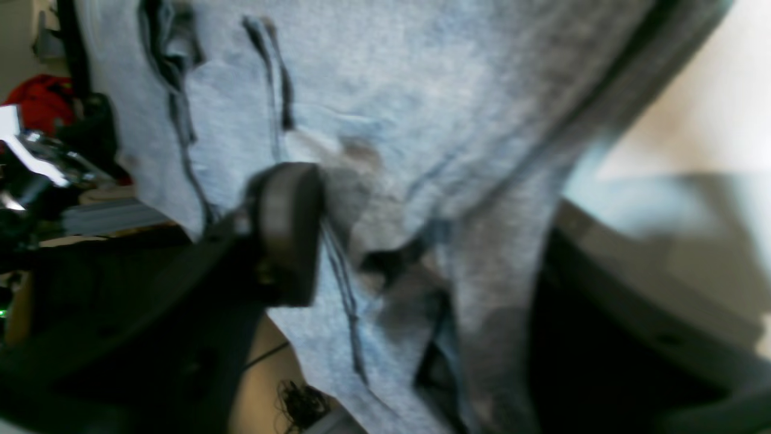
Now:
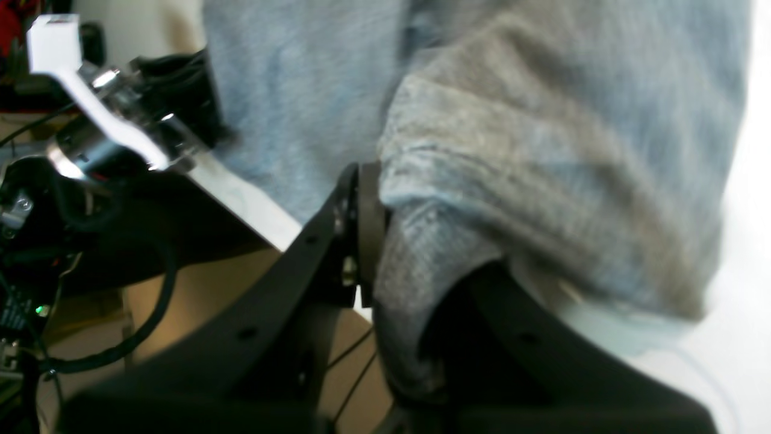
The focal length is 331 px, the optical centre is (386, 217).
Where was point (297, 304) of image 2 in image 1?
on the gripper
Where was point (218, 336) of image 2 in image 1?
on the gripper
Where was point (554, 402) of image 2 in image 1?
on the gripper
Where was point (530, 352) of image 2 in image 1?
on the gripper
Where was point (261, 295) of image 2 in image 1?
on the gripper
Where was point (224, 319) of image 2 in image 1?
on the gripper
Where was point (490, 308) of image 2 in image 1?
on the gripper
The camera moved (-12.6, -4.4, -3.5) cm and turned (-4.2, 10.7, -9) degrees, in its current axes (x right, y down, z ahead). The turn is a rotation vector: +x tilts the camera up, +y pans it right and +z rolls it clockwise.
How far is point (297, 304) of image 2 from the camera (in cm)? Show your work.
Match in image 1: it moves with the camera, so can't triangulate
Depth ≈ 6.5 cm
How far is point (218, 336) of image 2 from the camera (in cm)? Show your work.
Match in image 1: it moves with the camera, so can't triangulate
Depth ≈ 5.7 cm
